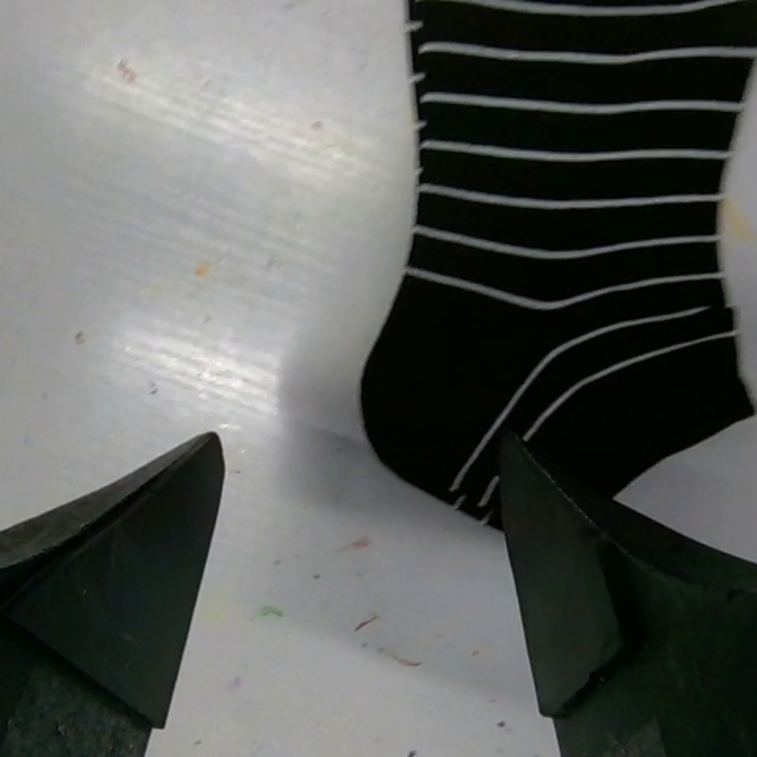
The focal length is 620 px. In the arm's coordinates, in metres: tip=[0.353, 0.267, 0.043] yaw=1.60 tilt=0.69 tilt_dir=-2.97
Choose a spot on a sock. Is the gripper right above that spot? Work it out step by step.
Sock: pixel (562, 316)
Going straight down, the gripper lands at: (373, 422)
Offset right in the image ≈ 0.050 m
Offset up in the image ≈ 0.031 m
Image right, in the arm's axes = (cos(yaw), sin(yaw)) = (cos(1.60), sin(1.60)) = (-0.029, 1.000)
Image up, in the arm's axes = (-sin(yaw), cos(yaw)) = (-1.000, -0.029)
Move = offset right × image right + offset up × image up = 0.050 × (-0.029, 1.000) + 0.031 × (-1.000, -0.029) = (-0.032, 0.049) m
New position = tip + move = (0.353, 0.267) + (-0.032, 0.049) = (0.321, 0.316) m
Length of the move = √((-0.032)² + 0.049²) = 0.059 m
Lined up (within 0.02 m)? 0.059 ≥ 0.02, so no
